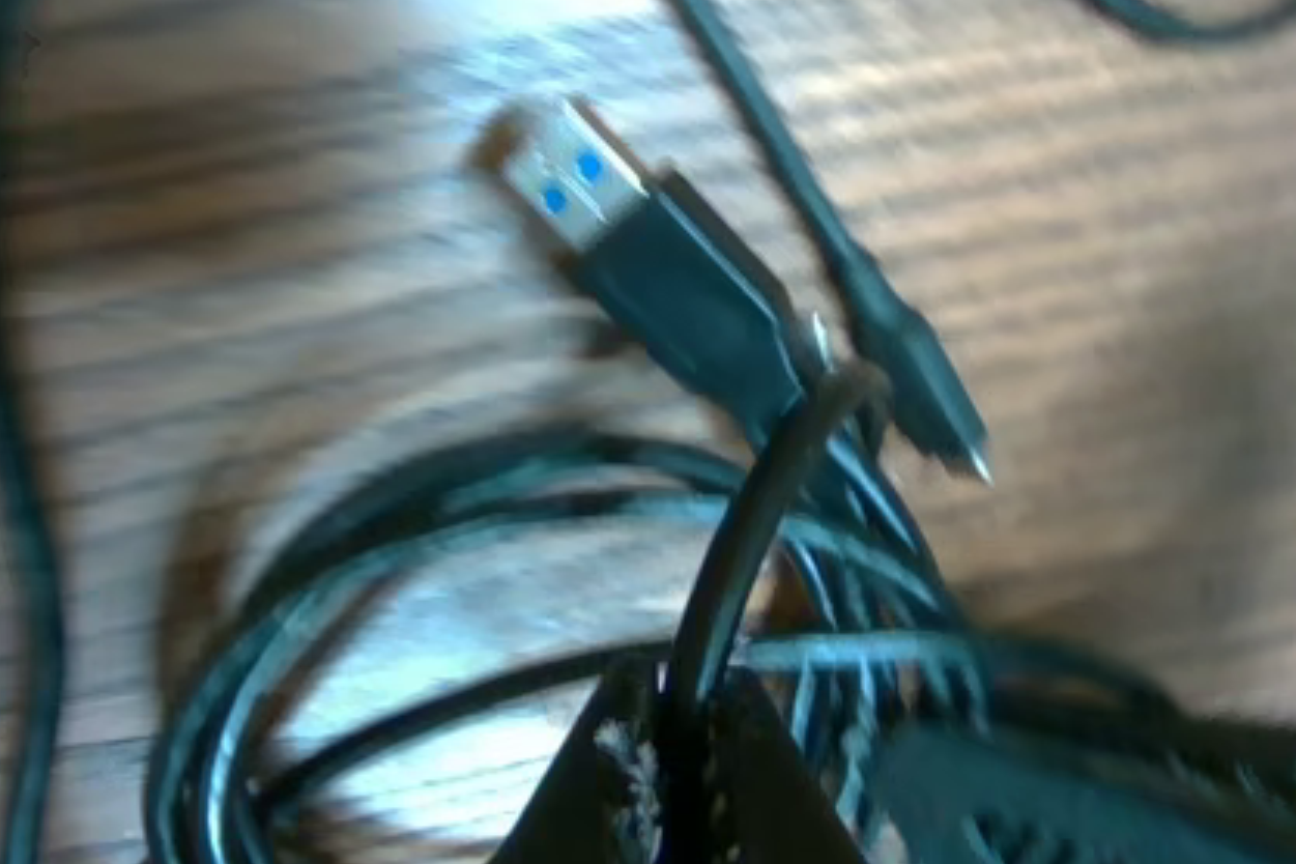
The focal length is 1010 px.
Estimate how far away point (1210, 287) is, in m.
0.174
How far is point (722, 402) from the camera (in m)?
0.139
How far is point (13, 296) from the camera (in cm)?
11.3
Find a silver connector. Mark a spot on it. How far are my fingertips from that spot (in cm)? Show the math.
Where the fingertips would meet: at (688, 713), depth ~ 9.5 cm
Silver connector: at (567, 166), depth ~ 12.9 cm
Ahead = object depth - fingertip depth = 12.9 - 9.5 = 3.4 cm
Right of the fingertips ~ -1.6 cm
Down from the fingertips ~ -5.8 cm
Straight-line distance = sqrt(ahead**2 + right**2 + down**2) = sqrt(3.4**2 + (-1.6)**2 + (-5.8)**2) = 6.9 cm
